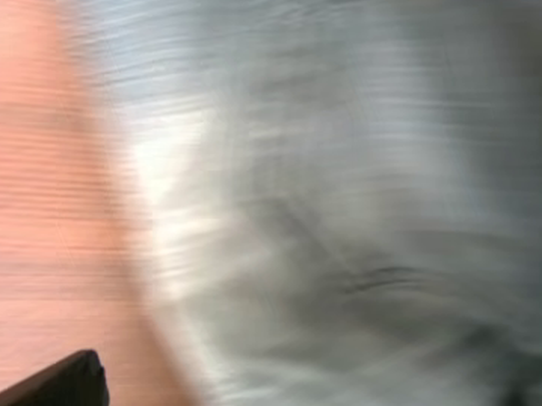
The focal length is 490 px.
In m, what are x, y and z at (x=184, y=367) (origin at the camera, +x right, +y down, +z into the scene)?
(-0.036, 0.071, 0.220)

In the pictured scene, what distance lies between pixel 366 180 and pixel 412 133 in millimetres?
25

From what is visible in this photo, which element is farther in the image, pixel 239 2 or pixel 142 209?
pixel 142 209

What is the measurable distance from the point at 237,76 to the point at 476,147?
0.10 meters

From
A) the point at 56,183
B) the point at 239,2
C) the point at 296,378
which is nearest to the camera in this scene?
the point at 239,2

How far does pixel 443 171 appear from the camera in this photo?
0.19m

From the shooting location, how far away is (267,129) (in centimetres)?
18.1

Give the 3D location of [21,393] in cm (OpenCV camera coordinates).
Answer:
(-3.7, 2.9, 8.0)

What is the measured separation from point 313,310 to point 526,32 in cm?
13.8

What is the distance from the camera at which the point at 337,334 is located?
21.2 cm

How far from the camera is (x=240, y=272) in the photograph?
0.20 metres

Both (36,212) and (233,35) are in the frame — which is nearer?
(233,35)

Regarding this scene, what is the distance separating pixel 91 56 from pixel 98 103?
0.01 m

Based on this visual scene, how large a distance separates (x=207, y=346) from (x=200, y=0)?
13.6cm

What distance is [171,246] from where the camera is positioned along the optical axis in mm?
198

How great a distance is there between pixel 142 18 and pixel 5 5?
40 millimetres

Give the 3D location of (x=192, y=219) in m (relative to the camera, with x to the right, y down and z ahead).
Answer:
(-0.029, 0.006, 0.193)

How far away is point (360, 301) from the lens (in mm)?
207

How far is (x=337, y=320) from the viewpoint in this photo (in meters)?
0.21

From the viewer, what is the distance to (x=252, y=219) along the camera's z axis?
0.629ft

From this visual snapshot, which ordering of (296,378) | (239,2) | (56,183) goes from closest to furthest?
1. (239,2)
2. (56,183)
3. (296,378)

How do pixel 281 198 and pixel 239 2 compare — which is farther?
pixel 281 198

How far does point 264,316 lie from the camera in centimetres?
20.8
